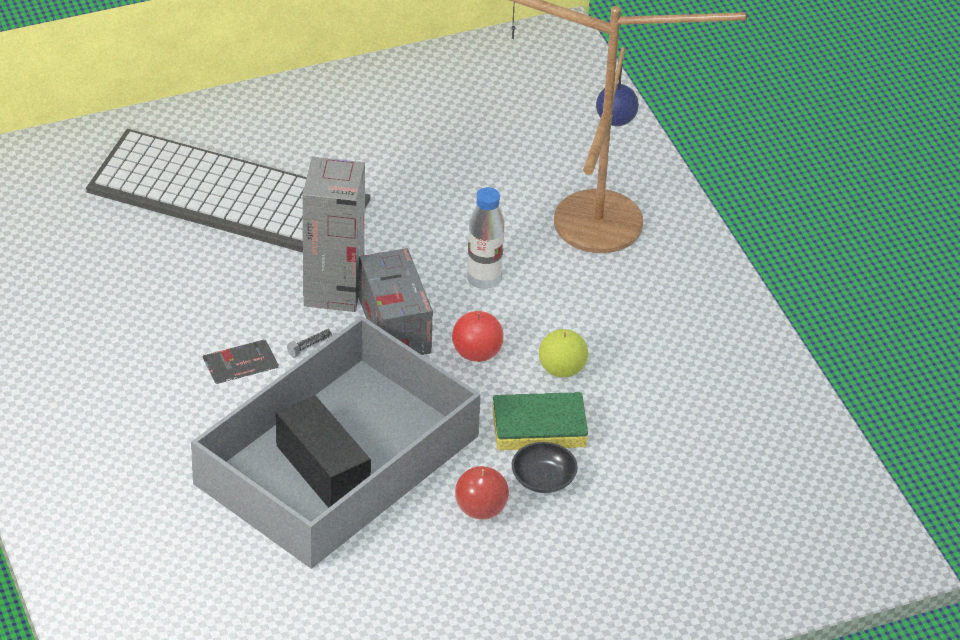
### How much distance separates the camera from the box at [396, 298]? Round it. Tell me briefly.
13 feet from the camera.

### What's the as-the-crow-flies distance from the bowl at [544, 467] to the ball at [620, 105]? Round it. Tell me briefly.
Somewhere around 2 feet.

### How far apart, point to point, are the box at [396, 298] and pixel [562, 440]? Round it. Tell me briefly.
Around 1 foot, point to point.

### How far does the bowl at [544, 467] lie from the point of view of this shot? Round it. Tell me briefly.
Roughly 12 feet.

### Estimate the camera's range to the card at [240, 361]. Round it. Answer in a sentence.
Its depth is about 13 feet.

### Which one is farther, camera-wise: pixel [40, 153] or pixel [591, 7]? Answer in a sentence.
Pixel [591, 7] is the farther one.

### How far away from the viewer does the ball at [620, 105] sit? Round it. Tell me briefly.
About 13 feet from the camera.

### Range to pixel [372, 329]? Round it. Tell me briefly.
Close to 12 feet.

